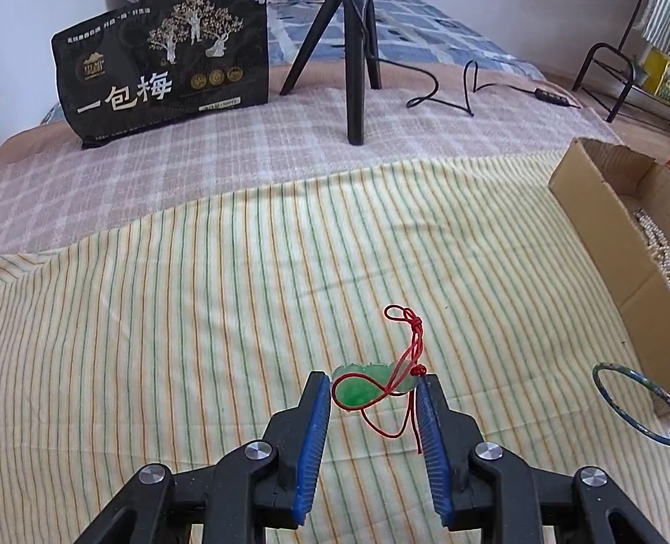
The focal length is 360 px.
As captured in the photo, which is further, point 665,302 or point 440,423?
point 665,302

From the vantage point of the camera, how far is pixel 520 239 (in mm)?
258

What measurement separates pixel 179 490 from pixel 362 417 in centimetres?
12.3

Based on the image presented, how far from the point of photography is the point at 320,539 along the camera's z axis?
0.447 ft

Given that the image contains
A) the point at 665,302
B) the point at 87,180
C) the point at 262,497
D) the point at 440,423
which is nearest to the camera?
the point at 262,497

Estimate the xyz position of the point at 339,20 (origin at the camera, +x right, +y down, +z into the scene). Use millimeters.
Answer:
(-7, -593, 683)

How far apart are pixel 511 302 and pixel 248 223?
0.193 metres

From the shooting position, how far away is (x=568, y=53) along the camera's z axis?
1.456m

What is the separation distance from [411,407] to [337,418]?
0.040 m

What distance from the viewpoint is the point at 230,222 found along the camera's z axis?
24.8 centimetres

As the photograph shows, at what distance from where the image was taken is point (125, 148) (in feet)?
1.011

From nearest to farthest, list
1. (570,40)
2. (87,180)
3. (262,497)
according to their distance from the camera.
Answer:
1. (262,497)
2. (87,180)
3. (570,40)

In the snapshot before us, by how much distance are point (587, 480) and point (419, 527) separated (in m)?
0.120

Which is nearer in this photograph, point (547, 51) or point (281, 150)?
point (281, 150)

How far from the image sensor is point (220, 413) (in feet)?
0.561

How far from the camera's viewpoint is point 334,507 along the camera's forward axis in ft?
0.480

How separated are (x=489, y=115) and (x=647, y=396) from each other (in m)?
0.367

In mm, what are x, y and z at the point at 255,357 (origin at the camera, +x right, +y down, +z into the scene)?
(-45, 47, 191)

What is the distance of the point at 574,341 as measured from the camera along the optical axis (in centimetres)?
20.6

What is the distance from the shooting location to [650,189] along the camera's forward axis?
0.289 m

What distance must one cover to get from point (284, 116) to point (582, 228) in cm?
31.1

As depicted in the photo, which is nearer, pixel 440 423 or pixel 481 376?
pixel 440 423

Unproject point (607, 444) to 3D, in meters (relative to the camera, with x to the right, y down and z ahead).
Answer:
(0.177, 0.112, 0.161)
